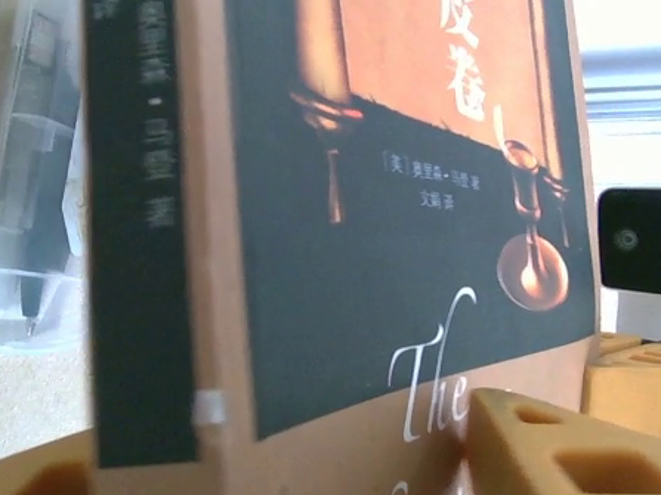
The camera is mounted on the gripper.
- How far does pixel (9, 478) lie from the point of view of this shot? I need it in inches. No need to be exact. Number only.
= 3
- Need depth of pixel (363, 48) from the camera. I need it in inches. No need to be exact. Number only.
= 3
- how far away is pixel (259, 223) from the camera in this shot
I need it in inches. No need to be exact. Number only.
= 2
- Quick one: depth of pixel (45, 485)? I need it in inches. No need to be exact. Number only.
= 3
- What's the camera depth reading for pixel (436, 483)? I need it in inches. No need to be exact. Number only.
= 3
